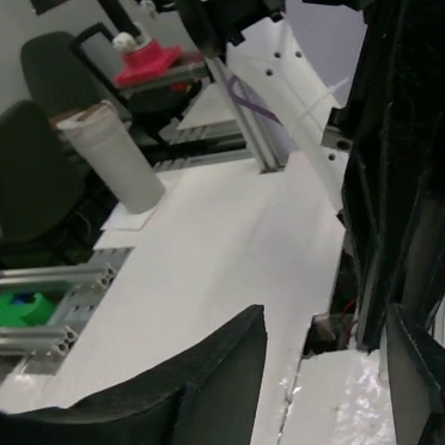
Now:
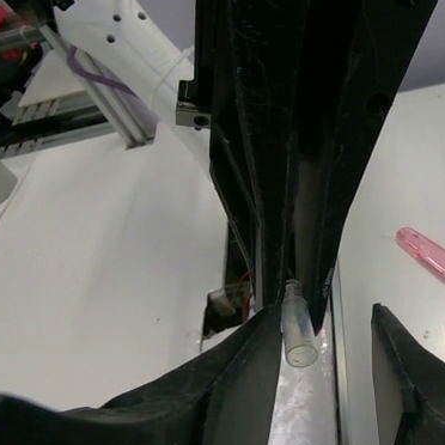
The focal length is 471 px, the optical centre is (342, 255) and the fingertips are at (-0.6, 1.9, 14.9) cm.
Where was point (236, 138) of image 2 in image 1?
[373, 165]
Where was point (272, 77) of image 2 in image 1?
[418, 115]
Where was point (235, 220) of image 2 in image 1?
[355, 239]
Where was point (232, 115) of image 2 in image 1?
[374, 144]
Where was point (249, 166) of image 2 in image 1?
[380, 192]
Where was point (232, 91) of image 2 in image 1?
[379, 123]
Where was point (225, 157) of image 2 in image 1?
[359, 181]
